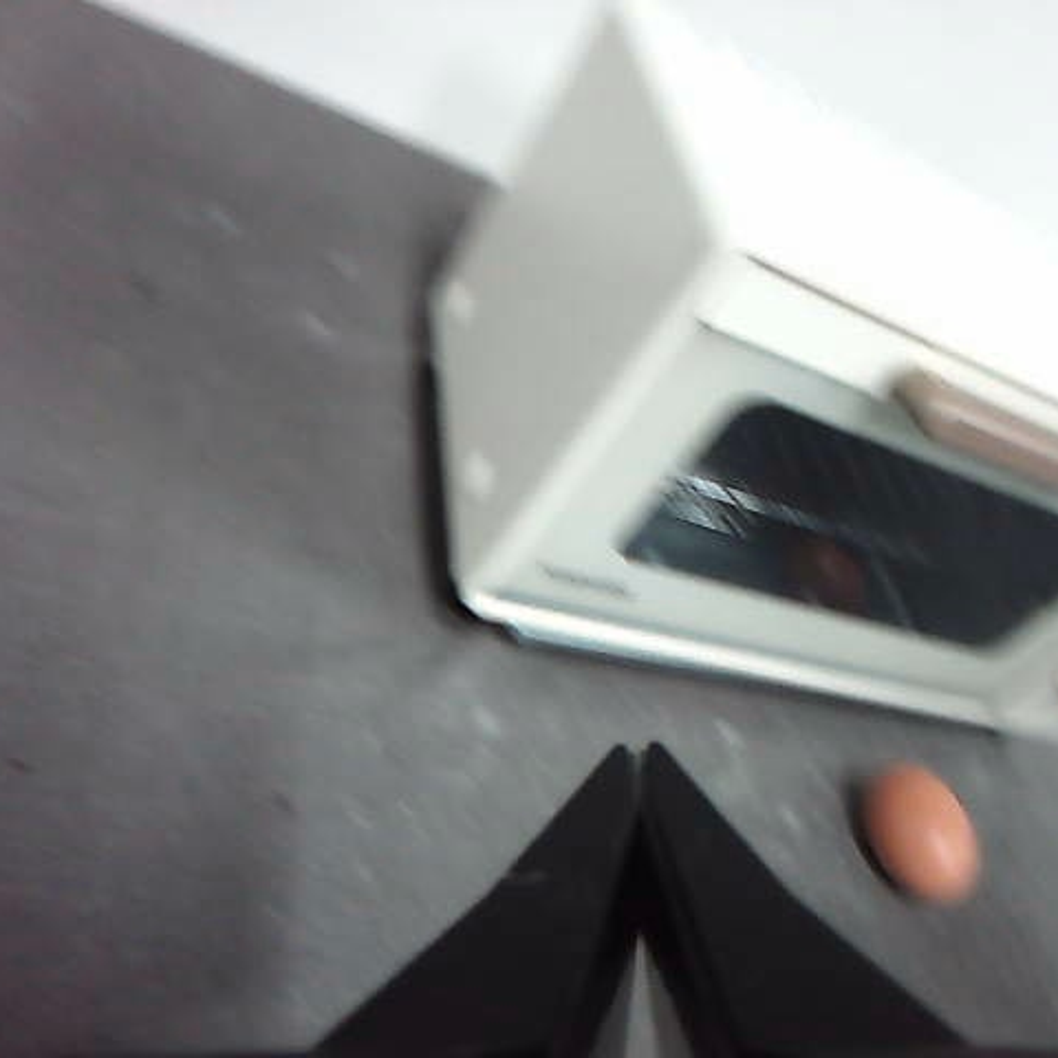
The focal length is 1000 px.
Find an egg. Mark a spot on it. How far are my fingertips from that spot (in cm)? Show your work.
Where the fingertips would meet: pixel (649, 770), depth ≈ 12.3 cm
Egg: pixel (920, 832), depth ≈ 43.6 cm
Ahead = object depth − fingertip depth = 43.6 − 12.3 = 31.3 cm
Right of the fingertips ≈ 12.0 cm
Down from the fingertips ≈ 10.1 cm
Distance = √(ahead² + right² + down²) = √(31.3² + 12.0² + 10.1²) = 35.0 cm
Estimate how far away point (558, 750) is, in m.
0.393
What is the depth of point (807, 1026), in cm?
6.6
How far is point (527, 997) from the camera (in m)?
0.072
